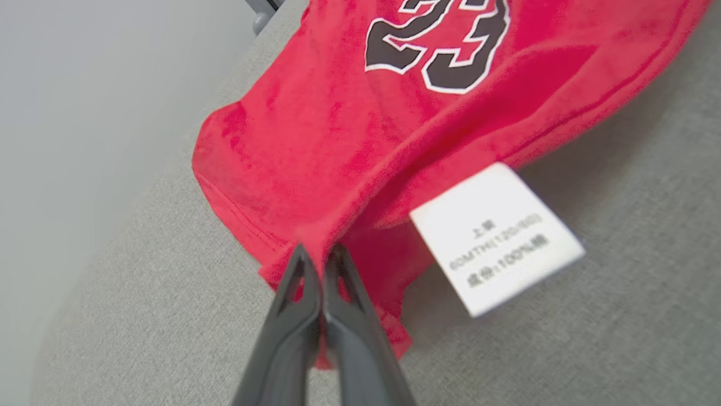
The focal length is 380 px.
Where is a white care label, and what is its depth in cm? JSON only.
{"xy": [494, 239], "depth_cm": 8.8}
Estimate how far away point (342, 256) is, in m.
0.100
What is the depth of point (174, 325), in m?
0.267
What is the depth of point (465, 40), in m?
0.205
